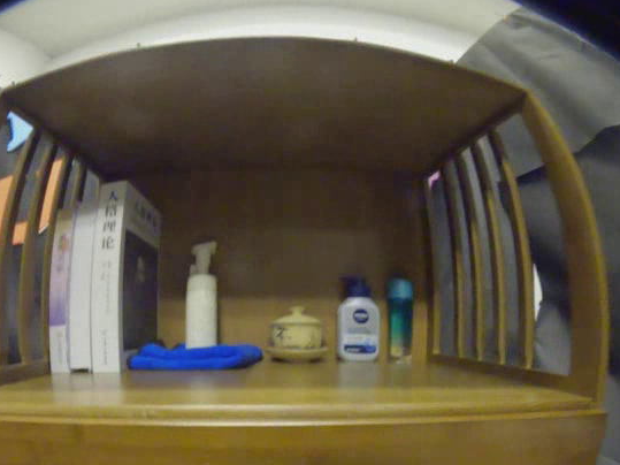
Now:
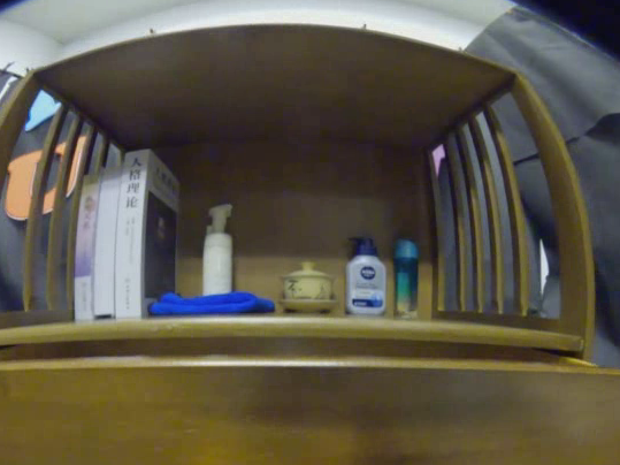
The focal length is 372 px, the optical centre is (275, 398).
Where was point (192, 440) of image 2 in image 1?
out of view
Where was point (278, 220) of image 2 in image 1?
[265, 257]
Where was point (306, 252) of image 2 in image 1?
[295, 292]
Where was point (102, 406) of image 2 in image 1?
[148, 456]
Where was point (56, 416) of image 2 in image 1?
[113, 461]
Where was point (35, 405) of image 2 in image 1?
[96, 454]
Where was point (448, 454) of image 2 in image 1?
out of view
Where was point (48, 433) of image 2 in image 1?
out of view
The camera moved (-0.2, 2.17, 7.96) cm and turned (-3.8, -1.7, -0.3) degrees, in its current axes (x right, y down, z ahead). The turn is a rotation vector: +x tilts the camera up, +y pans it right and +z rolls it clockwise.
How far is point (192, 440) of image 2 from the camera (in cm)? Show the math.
In image 1: out of view, so can't triangulate
Depth by eye ≈ 13.8 cm
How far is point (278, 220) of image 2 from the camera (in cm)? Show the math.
In image 1: (265, 257)
Lens distortion: too large to triangulate
Depth by eye ≈ 59.8 cm
